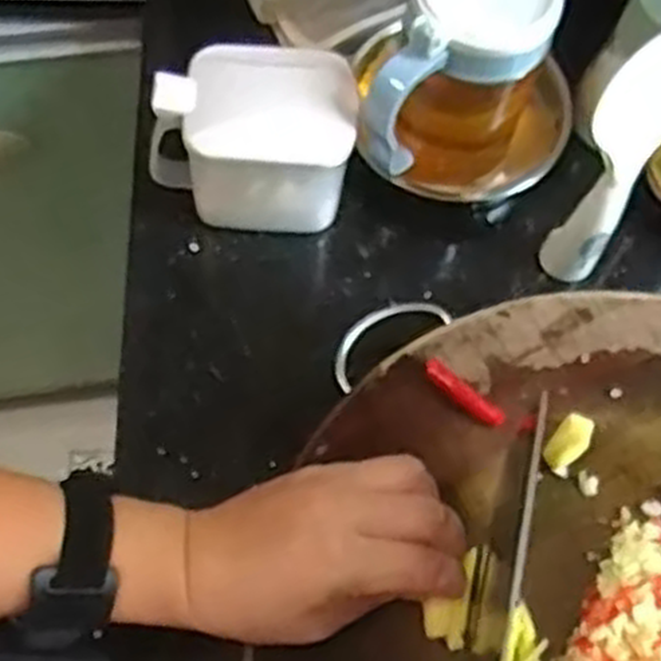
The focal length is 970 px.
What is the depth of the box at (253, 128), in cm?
55.2
